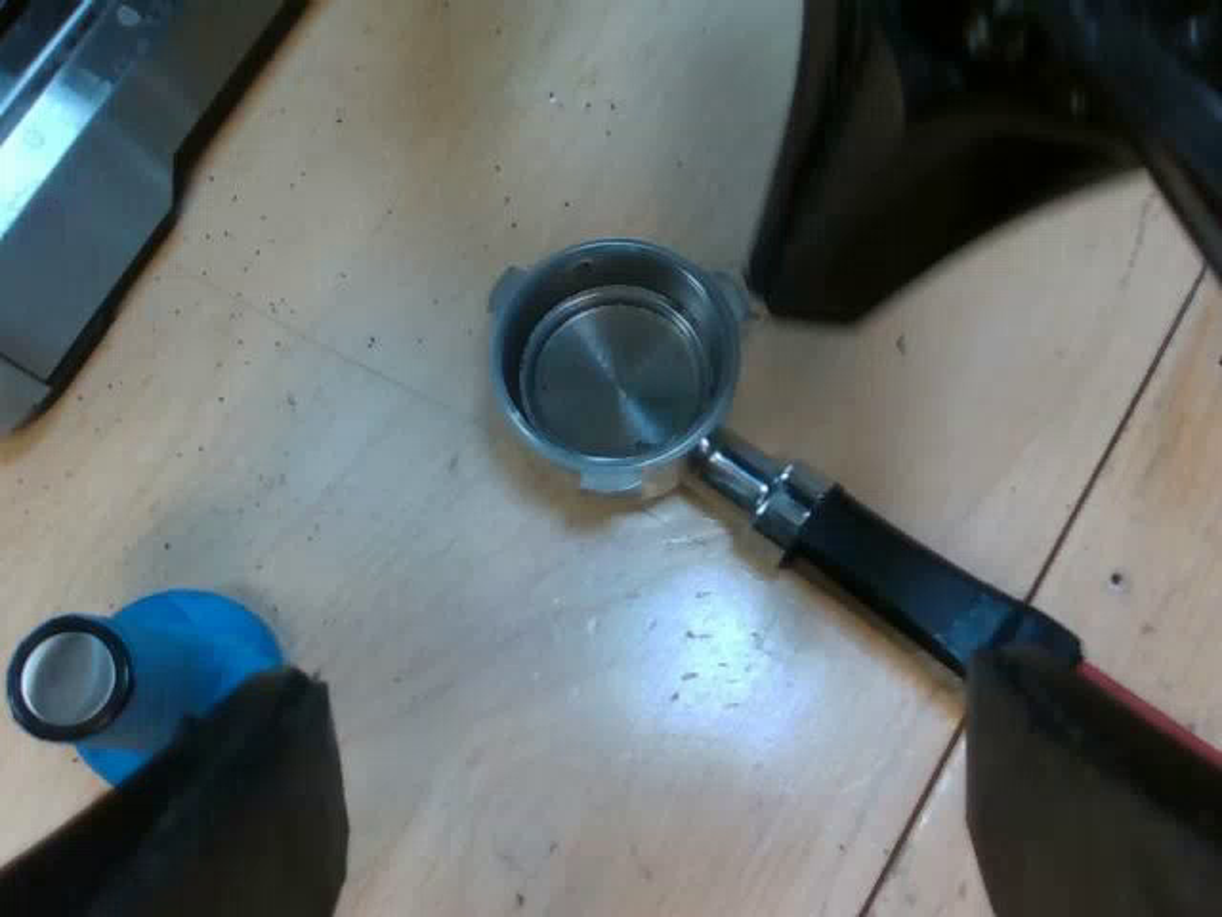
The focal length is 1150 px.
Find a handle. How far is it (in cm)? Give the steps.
Pixel: (900, 575)
Opposite edges: (911, 639), (956, 567)
Apparent span = √((956 − 911)² + (639 − 567)²) = 85 px
Real span ≈ 2.1 cm
Distance = focal length × real span / apparent span = 1150 × 2.1 / 85 = 28.4 cm
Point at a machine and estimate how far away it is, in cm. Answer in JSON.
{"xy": [75, 172], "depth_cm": 26.7}
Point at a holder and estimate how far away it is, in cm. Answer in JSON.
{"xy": [615, 363], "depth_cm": 29.5}
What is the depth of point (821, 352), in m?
0.312
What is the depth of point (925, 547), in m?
0.285
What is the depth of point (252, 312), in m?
0.309
